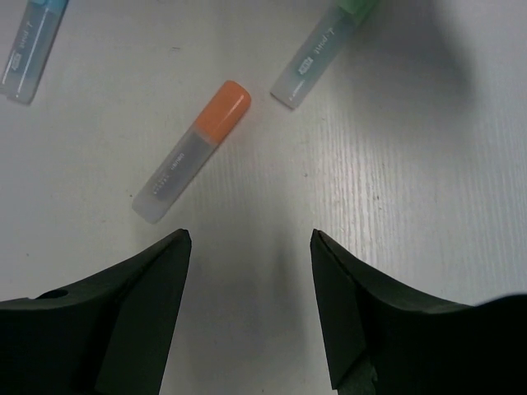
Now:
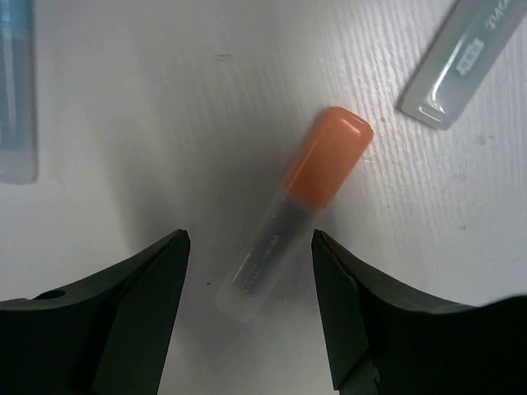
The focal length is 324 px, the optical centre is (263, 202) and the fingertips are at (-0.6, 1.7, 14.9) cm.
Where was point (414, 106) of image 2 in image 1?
[279, 92]
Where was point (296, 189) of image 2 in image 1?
[202, 126]
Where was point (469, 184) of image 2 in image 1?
[310, 147]
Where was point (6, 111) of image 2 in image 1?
[30, 49]
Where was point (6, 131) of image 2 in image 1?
[23, 62]
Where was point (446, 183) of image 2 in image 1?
[296, 145]
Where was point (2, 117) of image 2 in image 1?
[24, 52]
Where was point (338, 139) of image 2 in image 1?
[230, 98]
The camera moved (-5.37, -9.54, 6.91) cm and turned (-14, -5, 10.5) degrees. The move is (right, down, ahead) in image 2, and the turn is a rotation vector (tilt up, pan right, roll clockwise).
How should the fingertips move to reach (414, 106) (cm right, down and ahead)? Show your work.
Match in image 1: (279, 92)
Lens distortion: small
With the camera's turn undone = (279, 92) rotated by (14, 5, -10.5) degrees = (280, -11)
Shift in x = 280 - 414 = -134 px
Pixels from centre = 280 - 263 = 17 px
Depth = (focal length × move right - pixels from centre × move ahead) / shift = (324 × (-5.37) - 17 × 6.91) / (-134) = (-1739.88 - 117.47) / (-134) = -1857.35 / (-134) = 13.9 cm
Right of the camera = (x - centre x) × depth / focal length = (414 - 263) × 13.9 / 324 = 6.5 cm
Down from the camera = (y - centre y) × depth / focal length = (106 - 202) × 13.9 / 324 = -4.1 cm
Offset = (right, down, depth) - fingertips = (6.5, -4.1, 13.9) - (-0.6, 1.7, 14.9) = (7.1, -5.8, -1.0) cm
Between the fingers? no
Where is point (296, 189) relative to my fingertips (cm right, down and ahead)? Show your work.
Match in image 1: (202, 126)
Lens distortion: small
With the camera's turn undone = (202, 126) rotated by (14, 5, -10.5) degrees = (205, 49)
Shift in y = 49 - 189 = -140 px
Pixels from centre = 49 - 202 = -153 px
Depth = (focal length × move down - pixels from centre × move ahead) / shift = (324 × (-9.54) - (-153) × 6.91) / (-140) = (-3090.96 - (-1057.23)) / (-140) = -2033.73 / (-140) = 14.5 cm
Right of the camera = (x - centre x) × depth / focal length = (296 - 263) × 14.5 / 324 = 1.5 cm
Down from the camera = (y - centre y) × depth / focal length = (189 - 202) × 14.5 / 324 = -0.6 cm
Offset = (right, down, depth) - fingertips = (1.5, -0.6, 14.5) - (-0.6, 1.7, 14.9) = (2.1, -2.3, -0.4) cm
Between the fingers? maybe
